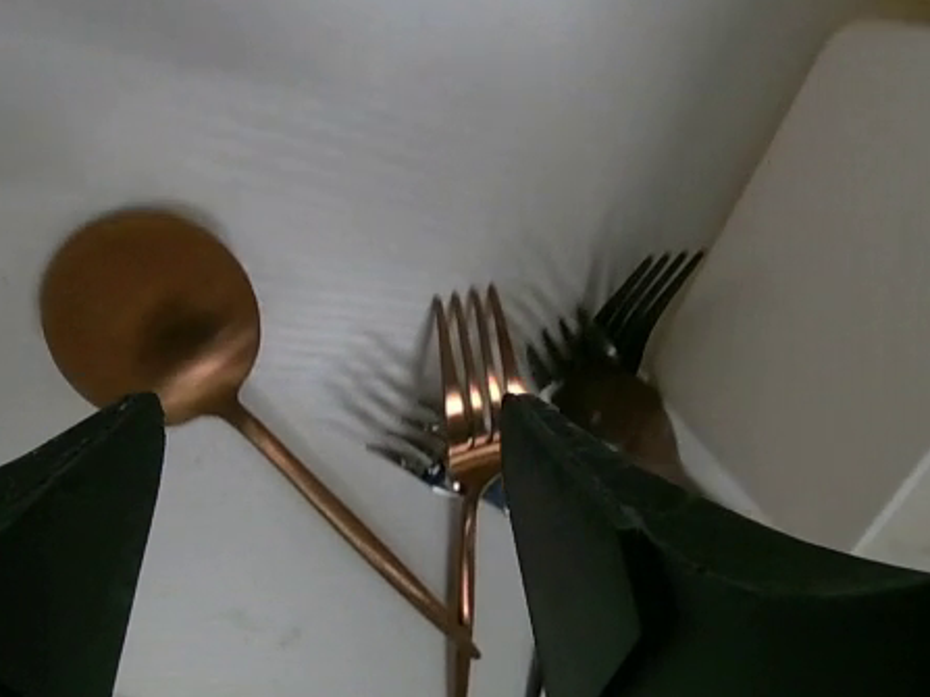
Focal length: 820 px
[request] To get to the copper fork at pixel 473,394 in this view, which way must the copper spoon at pixel 150,308 slide, left or right?
[reply] right
[request] Moving 30 mm along the pointing direction, do the gripper's fingertips undershoot the copper fork at pixel 473,394? Yes or no?
[reply] yes
